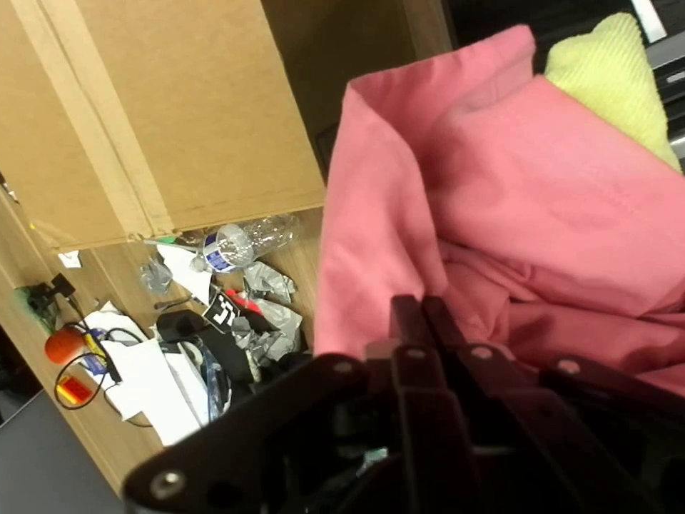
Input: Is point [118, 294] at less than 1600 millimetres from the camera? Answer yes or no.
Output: Yes
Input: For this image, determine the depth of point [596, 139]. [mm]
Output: 174 millimetres
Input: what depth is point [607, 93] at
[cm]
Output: 17.5 centimetres
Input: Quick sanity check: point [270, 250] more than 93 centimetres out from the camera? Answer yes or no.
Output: No
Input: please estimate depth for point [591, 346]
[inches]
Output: 7.7 inches
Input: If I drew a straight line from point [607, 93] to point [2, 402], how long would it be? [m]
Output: 2.625 metres
